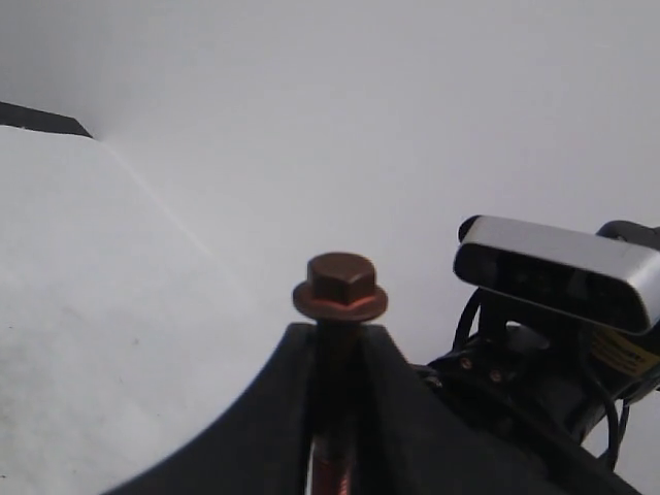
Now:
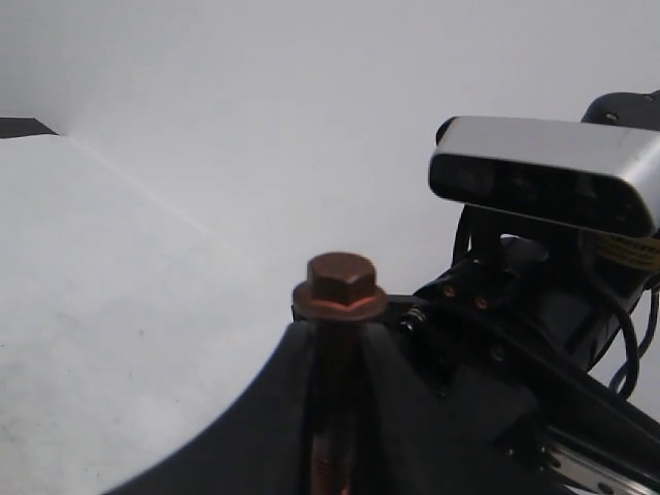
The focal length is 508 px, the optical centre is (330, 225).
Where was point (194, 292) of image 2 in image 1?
[191, 312]
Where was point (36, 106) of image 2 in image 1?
[77, 107]
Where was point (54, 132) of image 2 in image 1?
[89, 135]
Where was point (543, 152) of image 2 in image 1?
[562, 249]
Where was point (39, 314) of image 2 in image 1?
[47, 304]
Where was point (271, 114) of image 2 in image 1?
[298, 160]
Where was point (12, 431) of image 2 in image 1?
[5, 411]
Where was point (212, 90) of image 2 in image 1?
[249, 127]
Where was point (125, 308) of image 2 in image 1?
[125, 315]
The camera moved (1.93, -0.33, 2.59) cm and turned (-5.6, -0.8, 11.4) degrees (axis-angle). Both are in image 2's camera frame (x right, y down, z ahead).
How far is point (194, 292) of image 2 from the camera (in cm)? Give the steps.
Same point in image 1: (191, 312)
Lens distortion: small
Corrected for the turn = (191, 312) rotated by (5.6, 0.8, -11.4) degrees = (215, 286)
Parallax in x = 215 - 194 = 21 px
Pixels from centre = 215 - 330 = -115 px
Depth = (focal length * move right - pixels from centre * move ahead) / parallax = (508 * 1.93 - (-115) * 2.59) / 21 = (980.44 - (-297.85)) / 21 = 1278.29 / 21 = 60.9 cm
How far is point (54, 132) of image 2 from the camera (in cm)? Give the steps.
Same point in image 1: (89, 135)
Lens distortion: small
Corrected for the turn = (89, 135) rotated by (5.6, 0.8, -11.4) degrees = (75, 134)
Parallax in x = 75 - 54 = 21 px
Pixels from centre = 75 - 330 = -255 px
Depth = (focal length * move right - pixels from centre * move ahead) / parallax = (508 * 1.93 - (-255) * 2.59) / 21 = (980.44 - (-660.45)) / 21 = 1640.89 / 21 = 78.1 cm
